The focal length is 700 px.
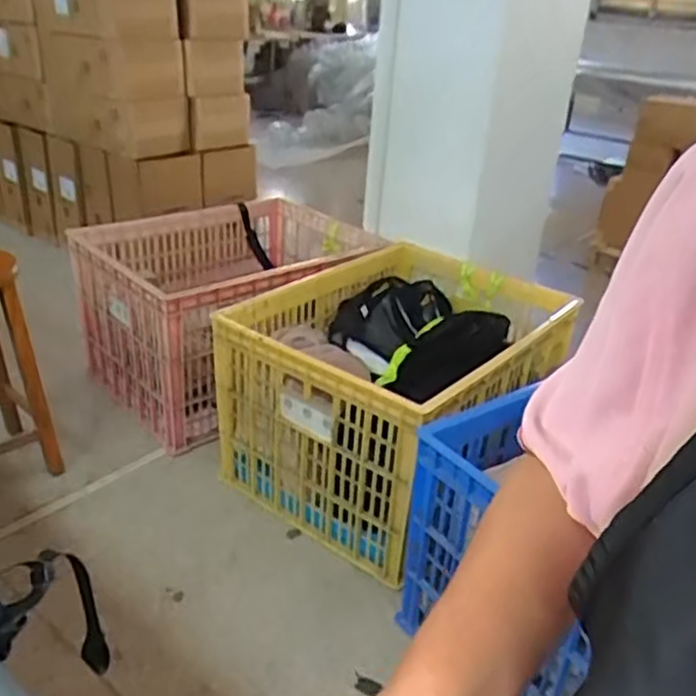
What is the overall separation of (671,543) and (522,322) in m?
1.922

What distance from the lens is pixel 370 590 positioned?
169.6cm

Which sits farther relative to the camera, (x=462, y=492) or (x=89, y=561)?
(x=89, y=561)

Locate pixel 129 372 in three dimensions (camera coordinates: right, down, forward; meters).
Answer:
(-0.709, 0.079, 2.268)

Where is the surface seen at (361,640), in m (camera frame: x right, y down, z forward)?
(0.030, 0.649, 1.555)

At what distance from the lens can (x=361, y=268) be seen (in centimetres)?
212.8

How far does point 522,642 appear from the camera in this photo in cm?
29.1

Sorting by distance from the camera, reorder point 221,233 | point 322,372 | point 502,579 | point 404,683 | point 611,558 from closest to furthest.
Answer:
point 611,558, point 404,683, point 502,579, point 322,372, point 221,233

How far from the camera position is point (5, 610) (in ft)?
1.759

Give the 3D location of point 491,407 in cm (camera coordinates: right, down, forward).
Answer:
(29.4, 12.2, 143.9)

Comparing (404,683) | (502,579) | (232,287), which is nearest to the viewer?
(404,683)

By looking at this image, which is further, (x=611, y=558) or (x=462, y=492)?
(x=462, y=492)

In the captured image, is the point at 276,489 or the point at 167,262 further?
the point at 167,262

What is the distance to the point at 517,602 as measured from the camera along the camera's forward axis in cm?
29.6

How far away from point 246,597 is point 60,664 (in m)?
0.420

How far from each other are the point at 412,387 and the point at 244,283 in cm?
56.1

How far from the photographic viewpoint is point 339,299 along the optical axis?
2.062 metres

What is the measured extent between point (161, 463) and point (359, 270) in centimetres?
84.0

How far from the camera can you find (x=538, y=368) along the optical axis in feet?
6.481

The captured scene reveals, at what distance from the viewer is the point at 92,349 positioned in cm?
263.9

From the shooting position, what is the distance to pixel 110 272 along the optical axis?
96.49 inches

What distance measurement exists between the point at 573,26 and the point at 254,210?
3.915 feet

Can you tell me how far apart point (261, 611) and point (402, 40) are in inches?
63.32
